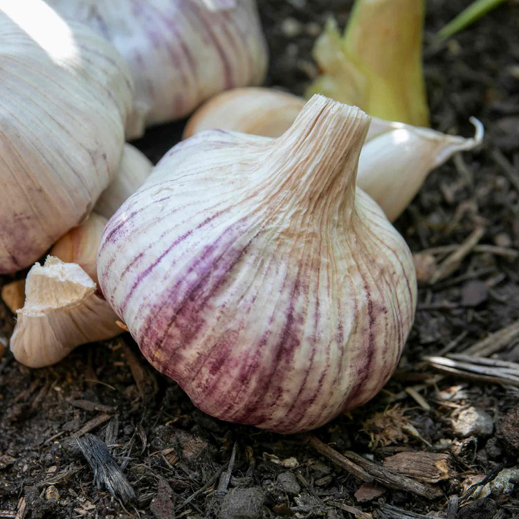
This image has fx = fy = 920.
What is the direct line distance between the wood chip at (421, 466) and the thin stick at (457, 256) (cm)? Straight line: 5.6 centimeters.
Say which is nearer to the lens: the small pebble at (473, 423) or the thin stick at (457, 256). Looks like the small pebble.
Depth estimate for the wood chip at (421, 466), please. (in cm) 14.8 centimeters from the camera.
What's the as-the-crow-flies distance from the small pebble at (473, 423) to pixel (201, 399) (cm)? It comes to 4.7 centimeters.
